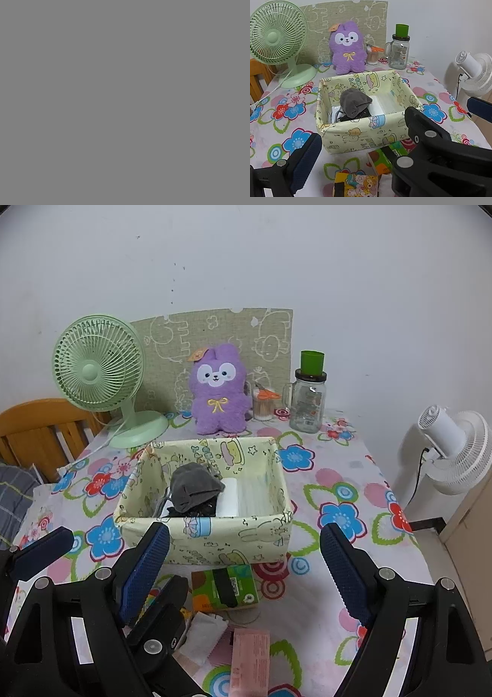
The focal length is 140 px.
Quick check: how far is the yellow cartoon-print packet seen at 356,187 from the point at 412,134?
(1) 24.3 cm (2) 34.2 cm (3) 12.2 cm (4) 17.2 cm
(4)
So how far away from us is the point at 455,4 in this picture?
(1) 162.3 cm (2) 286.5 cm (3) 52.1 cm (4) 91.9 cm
(3)
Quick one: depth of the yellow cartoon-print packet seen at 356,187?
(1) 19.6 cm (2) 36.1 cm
(1)
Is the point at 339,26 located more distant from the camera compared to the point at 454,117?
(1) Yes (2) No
(1)
